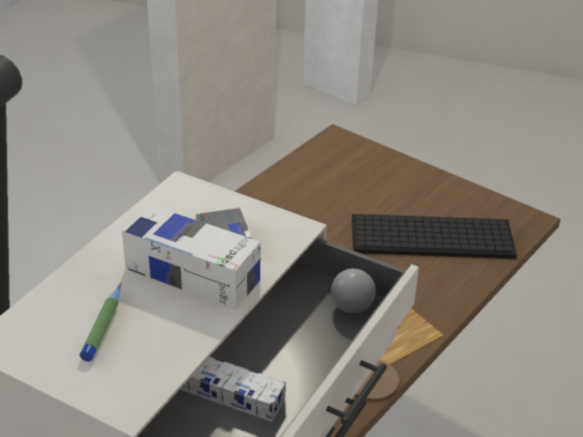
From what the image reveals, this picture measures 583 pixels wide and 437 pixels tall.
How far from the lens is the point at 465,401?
2.97m

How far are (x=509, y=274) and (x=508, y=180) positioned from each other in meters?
1.89

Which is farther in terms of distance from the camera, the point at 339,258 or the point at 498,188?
the point at 498,188

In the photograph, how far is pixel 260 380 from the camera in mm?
1308

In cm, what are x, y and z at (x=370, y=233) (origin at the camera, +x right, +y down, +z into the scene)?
(17.5, 3.3, 216.6)

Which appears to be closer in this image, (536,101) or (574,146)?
(574,146)

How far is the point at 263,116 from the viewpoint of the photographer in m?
4.01

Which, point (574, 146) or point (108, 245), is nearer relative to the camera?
point (108, 245)

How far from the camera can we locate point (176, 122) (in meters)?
3.60

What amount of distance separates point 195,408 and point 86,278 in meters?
0.25

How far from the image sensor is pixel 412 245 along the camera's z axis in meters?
2.13

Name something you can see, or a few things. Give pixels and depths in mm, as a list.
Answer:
- box (192, 256): 1330 mm
- marker (100, 326): 1291 mm

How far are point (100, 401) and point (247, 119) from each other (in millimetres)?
2782

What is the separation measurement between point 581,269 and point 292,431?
2523 millimetres

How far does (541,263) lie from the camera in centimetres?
351.0

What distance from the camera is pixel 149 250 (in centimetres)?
136.6

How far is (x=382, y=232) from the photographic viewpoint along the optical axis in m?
2.17

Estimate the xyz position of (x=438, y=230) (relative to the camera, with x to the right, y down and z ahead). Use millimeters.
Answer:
(330, 28, 2179)
